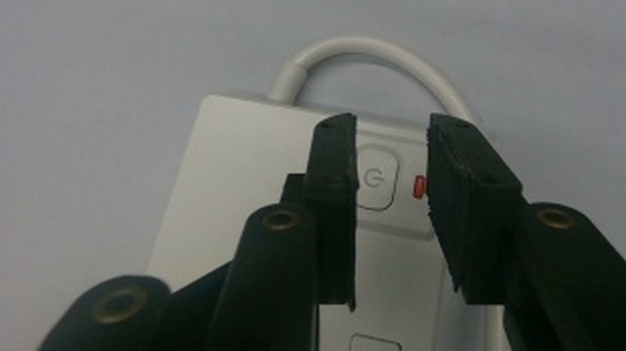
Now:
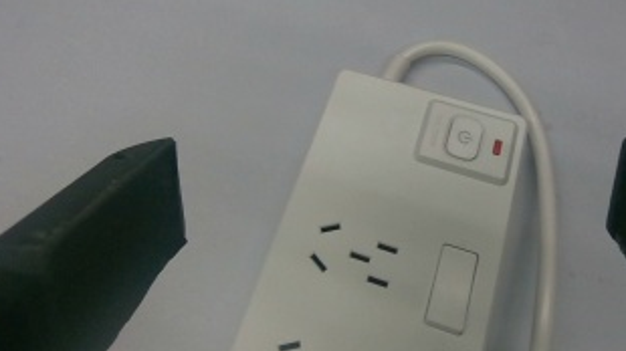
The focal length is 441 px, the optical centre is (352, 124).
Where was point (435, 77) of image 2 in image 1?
[342, 84]
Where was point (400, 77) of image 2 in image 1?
[294, 91]
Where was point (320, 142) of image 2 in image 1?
[176, 205]
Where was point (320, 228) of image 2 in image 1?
hidden
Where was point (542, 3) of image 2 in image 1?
out of view
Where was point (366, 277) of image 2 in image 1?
out of view
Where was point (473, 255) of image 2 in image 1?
[394, 345]
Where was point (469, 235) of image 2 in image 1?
[388, 319]
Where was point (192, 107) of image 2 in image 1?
[23, 161]
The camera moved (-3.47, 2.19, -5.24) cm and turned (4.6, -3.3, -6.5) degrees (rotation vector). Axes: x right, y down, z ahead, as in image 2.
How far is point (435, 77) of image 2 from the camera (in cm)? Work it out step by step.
Match in image 1: (342, 84)
Lens distortion: small
With the camera's turn undone = (342, 84) rotated by (-4.6, 3.3, 6.5) degrees = (370, 120)
Parallax in x = 370 − 435 = -65 px
Pixels from centre = 370 − 352 = 18 px
Depth = (focal length × move right − pixels from centre × move ahead) ÷ parallax = (441 × (-3.47) − 18 × (-5.24)) ÷ (-65) = (-1530.27 − (-94.32)) ÷ (-65) = -1435.95 ÷ (-65) = 22.1 cm
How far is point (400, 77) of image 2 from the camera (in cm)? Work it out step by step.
Match in image 1: (294, 91)
Lens distortion: small
With the camera's turn undone = (294, 91) rotated by (-4.6, 3.3, 6.5) degrees = (322, 122)
Parallax in x = 322 − 400 = -78 px
Pixels from centre = 322 − 352 = -30 px
Depth = (focal length × move right − pixels from centre × move ahead) ÷ parallax = (441 × (-3.47) − (-30) × (-5.24)) ÷ (-78) = (-1530.27 − 157.2) ÷ (-78) = -1687.47 ÷ (-78) = 21.6 cm
